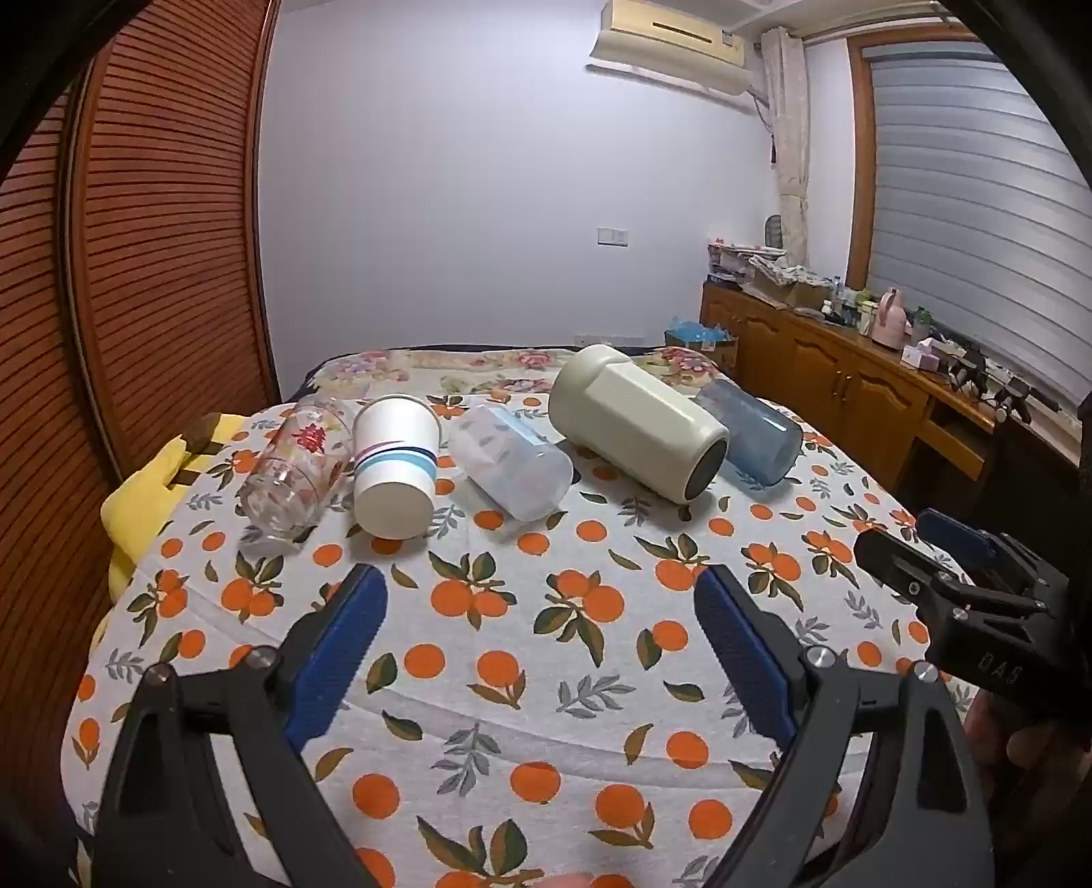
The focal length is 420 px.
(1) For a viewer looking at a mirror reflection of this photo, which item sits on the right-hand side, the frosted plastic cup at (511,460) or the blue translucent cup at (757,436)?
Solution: the frosted plastic cup
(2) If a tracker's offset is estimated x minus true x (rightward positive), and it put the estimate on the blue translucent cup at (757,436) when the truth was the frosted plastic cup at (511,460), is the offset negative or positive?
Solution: positive
